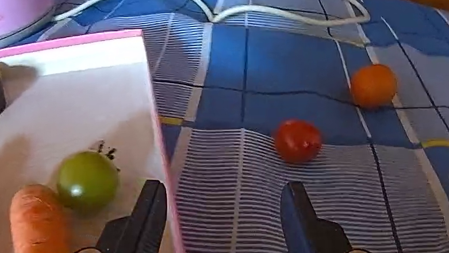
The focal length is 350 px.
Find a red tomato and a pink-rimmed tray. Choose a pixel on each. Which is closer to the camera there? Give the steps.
Red tomato: at (296, 138), depth ≈ 21.3 cm
Pink-rimmed tray: at (76, 91), depth ≈ 26.3 cm
Depths: 21.3 < 26.3
Answer: red tomato
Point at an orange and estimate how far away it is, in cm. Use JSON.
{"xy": [373, 86], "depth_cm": 25.8}
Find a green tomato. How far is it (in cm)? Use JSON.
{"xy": [88, 177], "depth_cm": 16.0}
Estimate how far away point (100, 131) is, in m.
0.23
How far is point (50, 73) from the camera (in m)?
0.28
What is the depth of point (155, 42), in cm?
33.7
